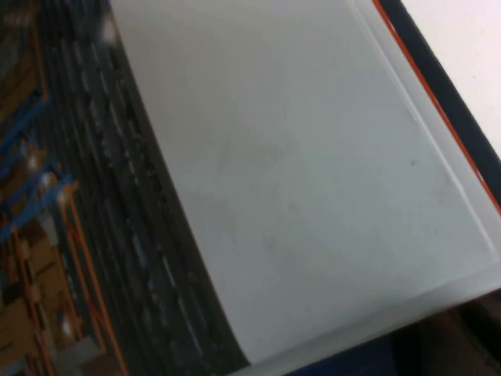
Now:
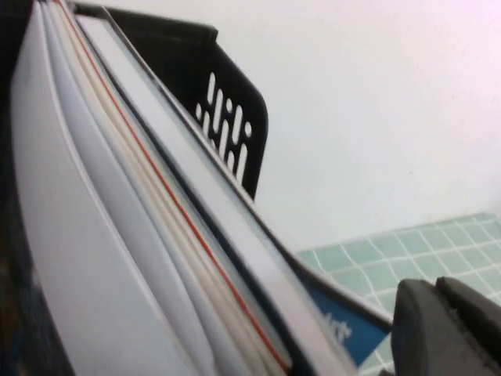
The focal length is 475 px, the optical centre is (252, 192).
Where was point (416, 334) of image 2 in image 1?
on the gripper
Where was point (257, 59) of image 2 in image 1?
out of view
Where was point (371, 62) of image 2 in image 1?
out of view
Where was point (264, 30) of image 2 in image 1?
out of view
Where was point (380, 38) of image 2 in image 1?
out of view
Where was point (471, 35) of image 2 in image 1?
out of view
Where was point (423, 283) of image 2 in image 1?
on the gripper
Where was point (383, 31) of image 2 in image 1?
out of view
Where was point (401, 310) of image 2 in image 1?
on the gripper
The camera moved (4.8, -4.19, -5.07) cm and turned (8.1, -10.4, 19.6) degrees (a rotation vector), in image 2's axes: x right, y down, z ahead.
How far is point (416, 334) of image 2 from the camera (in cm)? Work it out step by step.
Same point in image 1: it moves with the camera, so can't triangulate
Estimated depth ≈ 9.8 cm
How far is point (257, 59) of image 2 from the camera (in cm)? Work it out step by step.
Same point in image 1: out of view, so can't triangulate
Estimated depth ≈ 35.5 cm
